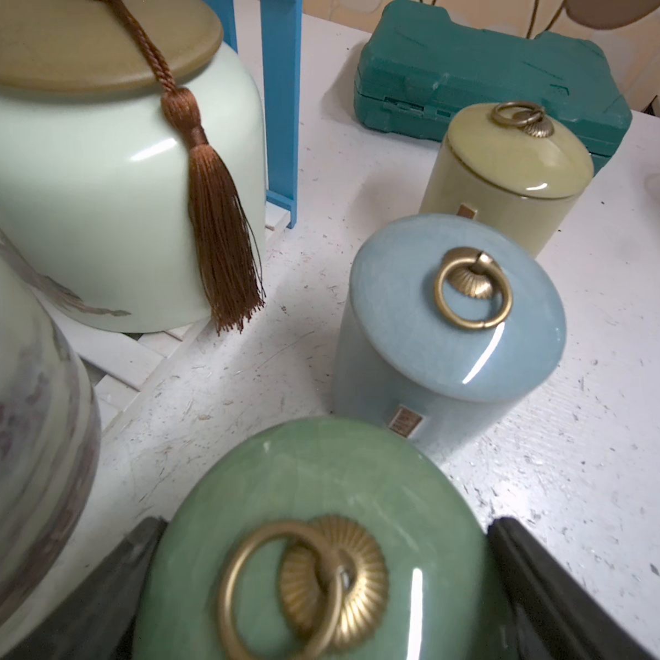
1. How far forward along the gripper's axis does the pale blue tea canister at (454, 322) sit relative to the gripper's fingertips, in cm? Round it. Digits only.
4
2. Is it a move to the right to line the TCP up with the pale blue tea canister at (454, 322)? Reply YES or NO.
YES
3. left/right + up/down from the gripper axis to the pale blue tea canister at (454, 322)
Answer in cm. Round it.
4 to the right / 4 up
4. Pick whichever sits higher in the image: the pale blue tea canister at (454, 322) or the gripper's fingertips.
the pale blue tea canister at (454, 322)
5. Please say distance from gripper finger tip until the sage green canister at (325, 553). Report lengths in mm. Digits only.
28
